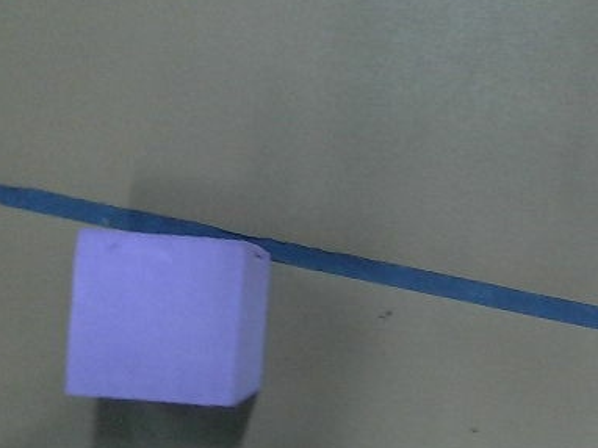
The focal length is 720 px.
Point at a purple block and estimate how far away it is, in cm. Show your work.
Pixel: (166, 306)
Endpoints: (161, 400), (174, 236)
Apparent size = sqrt((174 - 161)**2 + (400 - 236)**2) = 165 px
Physical size ~ 5.8 cm
Distance from the camera = focal length * physical size / apparent size = 720 * 5.8 / 165 = 25.3 cm
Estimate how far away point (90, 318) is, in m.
0.253
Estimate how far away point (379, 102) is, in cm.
31.7
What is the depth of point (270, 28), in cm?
31.6
